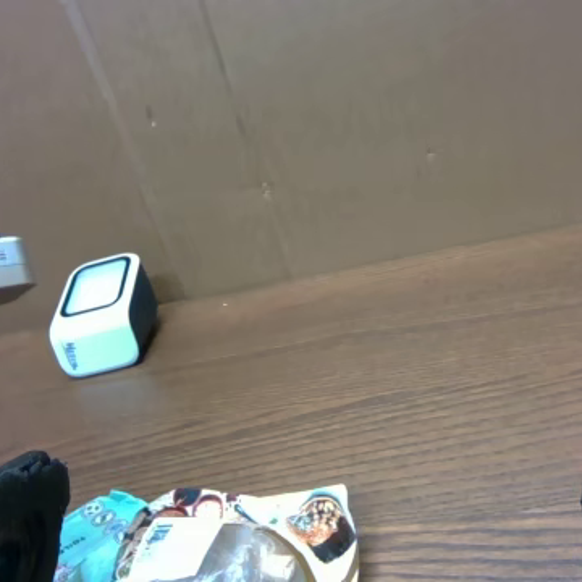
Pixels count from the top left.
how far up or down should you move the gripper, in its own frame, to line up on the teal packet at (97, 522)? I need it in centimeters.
Down 20.0 centimeters

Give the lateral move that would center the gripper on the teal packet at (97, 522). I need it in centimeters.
Left 15.1 centimeters

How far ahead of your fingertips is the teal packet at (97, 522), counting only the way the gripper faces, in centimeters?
16.5 centimeters

